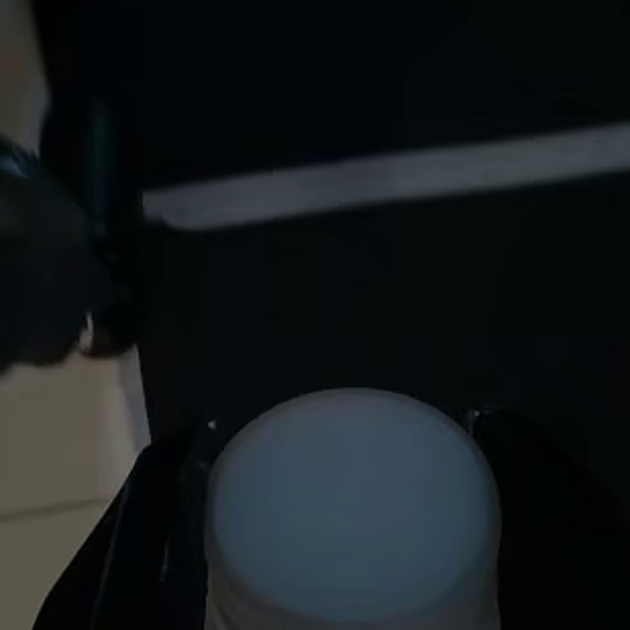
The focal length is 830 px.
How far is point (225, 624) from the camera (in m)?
0.09
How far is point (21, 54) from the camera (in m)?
0.56
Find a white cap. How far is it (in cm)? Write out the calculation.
Pixel: (351, 498)
Edges: (208, 549), (496, 549)
Size in the image = 496 - 208 = 288 px
Actual size ≈ 3.0 cm
Depth = focal length * actual size / size in the image = 830 * 3.0 / 288 = 8.6 cm
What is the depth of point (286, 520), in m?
0.09
